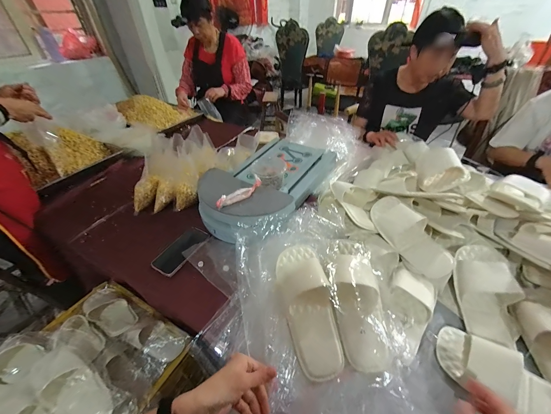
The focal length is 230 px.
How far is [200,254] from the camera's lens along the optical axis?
66.0cm

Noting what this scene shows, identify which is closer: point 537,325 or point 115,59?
point 537,325

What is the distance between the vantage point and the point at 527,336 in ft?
1.477

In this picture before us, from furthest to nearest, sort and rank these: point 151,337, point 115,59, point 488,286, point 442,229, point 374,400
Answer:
point 115,59
point 151,337
point 442,229
point 488,286
point 374,400

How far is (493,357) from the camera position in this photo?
1.340 feet

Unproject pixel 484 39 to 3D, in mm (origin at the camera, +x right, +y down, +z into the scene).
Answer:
(661, -528, 738)

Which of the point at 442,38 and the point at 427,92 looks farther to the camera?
the point at 427,92

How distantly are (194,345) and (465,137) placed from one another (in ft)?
5.188

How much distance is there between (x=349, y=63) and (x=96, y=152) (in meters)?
2.418

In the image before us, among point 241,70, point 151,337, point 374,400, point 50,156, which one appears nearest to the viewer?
point 374,400

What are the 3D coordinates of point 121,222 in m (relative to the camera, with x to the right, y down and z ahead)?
(-0.502, 0.049, 0.762)

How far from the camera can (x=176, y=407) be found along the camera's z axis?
34.6 cm

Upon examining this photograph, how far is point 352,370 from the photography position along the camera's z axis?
43.8 centimetres

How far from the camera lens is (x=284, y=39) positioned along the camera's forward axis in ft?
7.661

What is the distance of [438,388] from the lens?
0.415 meters

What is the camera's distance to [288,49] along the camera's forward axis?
7.917 ft

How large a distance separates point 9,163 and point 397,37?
248.0 centimetres

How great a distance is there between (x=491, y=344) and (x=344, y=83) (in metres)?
2.663

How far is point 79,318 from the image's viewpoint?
71.7 centimetres

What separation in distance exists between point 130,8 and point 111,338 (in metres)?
2.004

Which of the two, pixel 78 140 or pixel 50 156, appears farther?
pixel 78 140

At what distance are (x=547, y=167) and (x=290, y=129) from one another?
2.957ft

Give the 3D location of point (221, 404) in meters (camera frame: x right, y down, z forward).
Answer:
(-0.084, 0.307, 0.363)
